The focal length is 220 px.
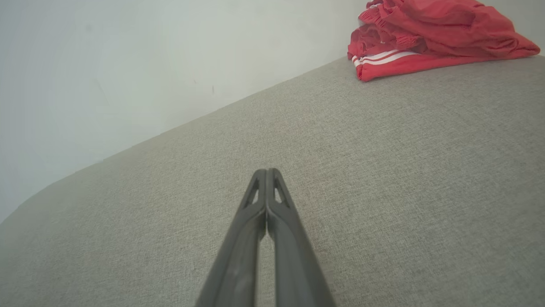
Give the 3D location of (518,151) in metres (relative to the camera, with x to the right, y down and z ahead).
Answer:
(0.186, -0.002, 0.156)

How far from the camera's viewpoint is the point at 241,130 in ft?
1.048

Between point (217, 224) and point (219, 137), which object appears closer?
point (217, 224)

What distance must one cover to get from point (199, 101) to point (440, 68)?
0.545 m

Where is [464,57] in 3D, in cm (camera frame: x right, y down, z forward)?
(23.7, -11.9, 26.6)

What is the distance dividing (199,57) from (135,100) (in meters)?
0.217

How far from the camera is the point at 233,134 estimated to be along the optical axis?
0.318 metres

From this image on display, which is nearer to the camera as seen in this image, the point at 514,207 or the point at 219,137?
the point at 514,207

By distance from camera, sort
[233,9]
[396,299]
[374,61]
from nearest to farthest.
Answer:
[396,299]
[374,61]
[233,9]

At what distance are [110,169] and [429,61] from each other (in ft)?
1.691

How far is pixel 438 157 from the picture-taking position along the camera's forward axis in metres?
0.176

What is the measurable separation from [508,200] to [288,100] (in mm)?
275

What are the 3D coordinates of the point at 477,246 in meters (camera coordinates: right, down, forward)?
(0.124, 0.056, 0.123)

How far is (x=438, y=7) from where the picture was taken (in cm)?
24.6

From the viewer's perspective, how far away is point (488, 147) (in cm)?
16.7

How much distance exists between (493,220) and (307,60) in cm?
54.8

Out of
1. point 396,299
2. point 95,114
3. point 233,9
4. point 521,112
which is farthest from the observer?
point 95,114

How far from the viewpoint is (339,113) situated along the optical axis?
266 millimetres

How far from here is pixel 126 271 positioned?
0.638ft

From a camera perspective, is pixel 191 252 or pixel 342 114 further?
pixel 342 114

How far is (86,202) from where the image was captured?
1.018 feet

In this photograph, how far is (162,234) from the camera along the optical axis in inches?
8.39

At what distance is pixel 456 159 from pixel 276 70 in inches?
19.85
